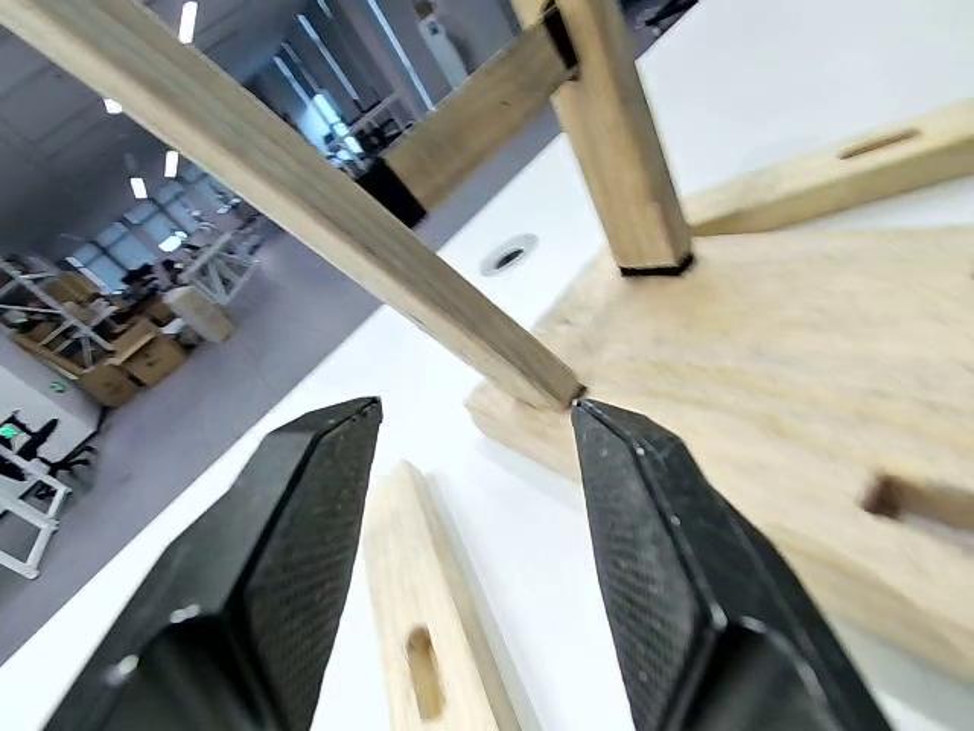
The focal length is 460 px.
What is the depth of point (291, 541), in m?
0.062
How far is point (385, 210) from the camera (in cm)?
14.6
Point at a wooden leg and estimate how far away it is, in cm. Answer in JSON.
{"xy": [113, 44], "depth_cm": 10.8}
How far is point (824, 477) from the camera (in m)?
0.125
